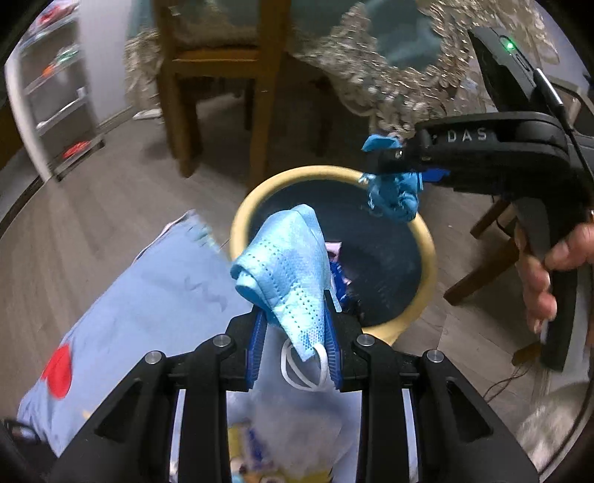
I'd like the distance from the camera to the spot seen at column 394, row 193.

about 15.7 centimeters

Next: the light blue face mask seen at column 286, row 271 or the surface at column 448, row 376, which is closer to the camera?

the surface at column 448, row 376

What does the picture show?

A black gripper holds a crumpled blue face mask over a round bin with a pale yellow rim, while a person's hand holds a second gripper with a blue item at the right.

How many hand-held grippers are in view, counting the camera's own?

There are two grippers in view.

So how far away from us is the surface at column 133, row 130 in this picture?

about 89.2 centimeters

Along the viewing direction, how far away is the wooden chair seen at column 219, row 74?

about 36.0 centimeters

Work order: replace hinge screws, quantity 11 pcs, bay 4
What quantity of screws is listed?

The listed quantity is 11 pcs.

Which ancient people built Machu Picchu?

The Inca built Machu Picchu.

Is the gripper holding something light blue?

Yes, a light blue face mask.

